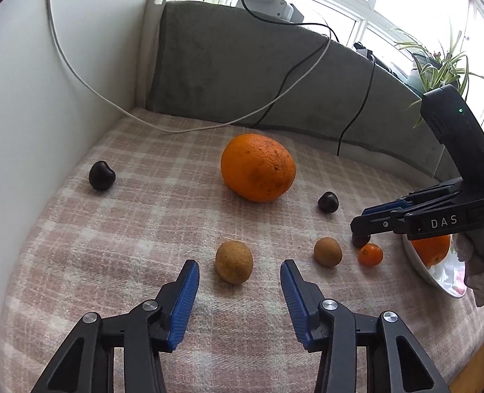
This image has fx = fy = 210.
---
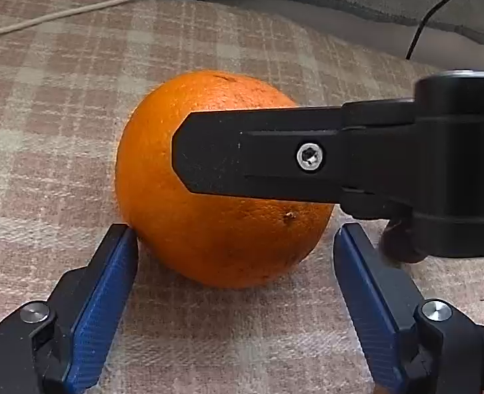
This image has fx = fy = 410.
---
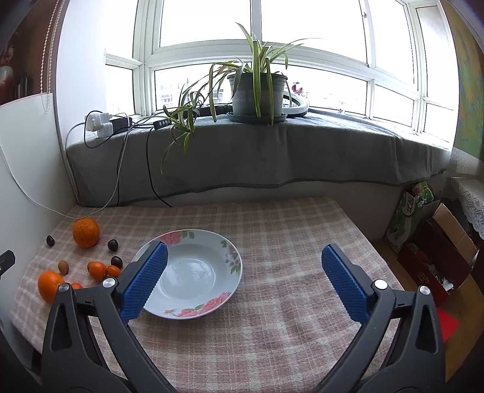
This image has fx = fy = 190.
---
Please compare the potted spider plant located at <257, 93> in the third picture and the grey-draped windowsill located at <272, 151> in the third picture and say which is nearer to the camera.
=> potted spider plant
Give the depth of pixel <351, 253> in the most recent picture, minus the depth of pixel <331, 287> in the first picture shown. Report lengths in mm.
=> 137
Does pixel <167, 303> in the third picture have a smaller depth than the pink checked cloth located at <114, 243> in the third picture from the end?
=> No
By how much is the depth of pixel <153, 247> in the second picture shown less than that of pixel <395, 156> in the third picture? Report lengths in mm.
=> 320
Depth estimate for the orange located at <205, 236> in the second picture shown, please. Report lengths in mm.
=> 109
